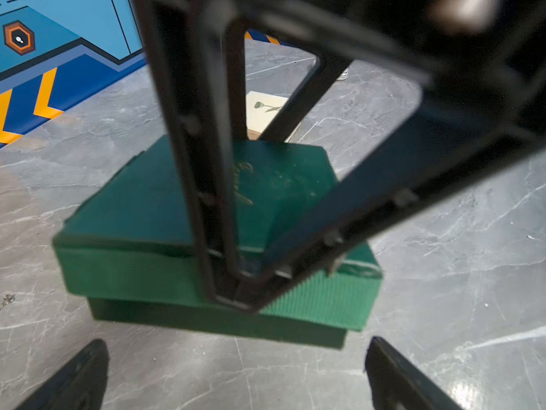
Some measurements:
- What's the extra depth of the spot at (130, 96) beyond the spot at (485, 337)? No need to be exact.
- approx. 9 inches
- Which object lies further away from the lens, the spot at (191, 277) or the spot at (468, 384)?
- the spot at (468, 384)
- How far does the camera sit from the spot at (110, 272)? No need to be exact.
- approx. 3 inches
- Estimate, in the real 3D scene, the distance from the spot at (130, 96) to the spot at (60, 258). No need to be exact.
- approx. 20 inches
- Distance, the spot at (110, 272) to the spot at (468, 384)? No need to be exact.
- approx. 10 inches
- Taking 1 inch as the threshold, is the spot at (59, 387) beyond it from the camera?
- yes
